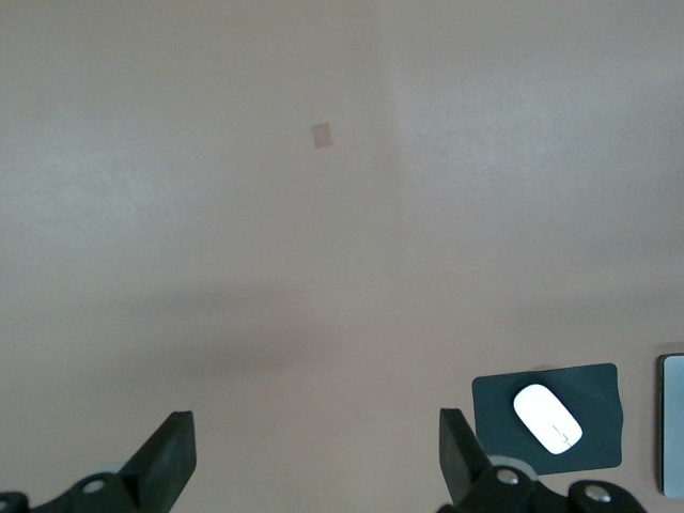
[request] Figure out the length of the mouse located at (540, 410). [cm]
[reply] 10.7 cm.
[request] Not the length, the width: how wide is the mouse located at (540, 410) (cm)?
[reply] 5.6 cm.
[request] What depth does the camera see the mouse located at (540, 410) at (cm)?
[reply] 56.5 cm.
